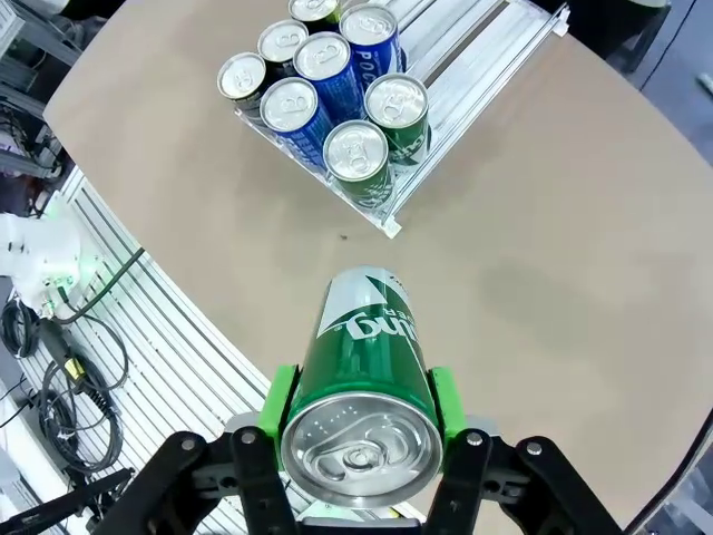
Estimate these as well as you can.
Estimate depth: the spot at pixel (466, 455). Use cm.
9.5 cm
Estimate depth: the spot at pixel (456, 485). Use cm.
8.5 cm
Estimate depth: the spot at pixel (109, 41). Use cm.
52.9 cm
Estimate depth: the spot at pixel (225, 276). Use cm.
47.4 cm
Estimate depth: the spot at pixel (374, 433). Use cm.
10.7 cm
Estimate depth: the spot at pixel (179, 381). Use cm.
62.8 cm
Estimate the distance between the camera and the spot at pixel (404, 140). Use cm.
32.7 cm
